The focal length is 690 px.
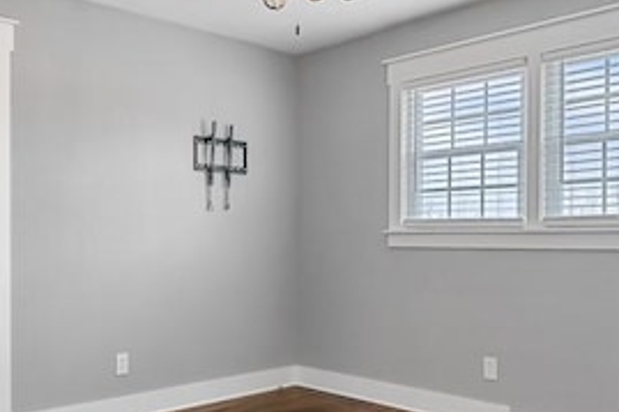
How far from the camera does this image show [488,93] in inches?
169

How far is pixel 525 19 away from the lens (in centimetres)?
407

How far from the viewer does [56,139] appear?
3848mm

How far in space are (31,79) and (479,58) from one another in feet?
8.57

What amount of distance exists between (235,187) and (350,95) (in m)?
1.05

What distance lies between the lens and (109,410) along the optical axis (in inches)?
157

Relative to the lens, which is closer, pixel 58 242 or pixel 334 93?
pixel 58 242

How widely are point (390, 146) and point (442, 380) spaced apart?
5.16 ft

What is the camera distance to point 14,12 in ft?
12.1

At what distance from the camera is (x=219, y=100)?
15.6 feet

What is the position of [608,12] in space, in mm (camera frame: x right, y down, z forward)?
(1512, -979, 3740)

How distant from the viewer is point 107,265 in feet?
13.3

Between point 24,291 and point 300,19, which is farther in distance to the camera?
point 300,19

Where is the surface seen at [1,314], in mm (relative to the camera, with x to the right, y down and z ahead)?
(-1671, 584, 3537)

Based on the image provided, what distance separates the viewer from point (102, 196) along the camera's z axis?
160 inches

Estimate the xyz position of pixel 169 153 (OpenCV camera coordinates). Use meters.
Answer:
(-0.93, -0.34, 4.44)

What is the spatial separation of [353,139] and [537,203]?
1434 mm

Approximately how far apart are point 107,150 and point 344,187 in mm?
1741

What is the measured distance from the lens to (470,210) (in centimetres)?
434

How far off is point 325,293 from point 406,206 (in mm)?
935
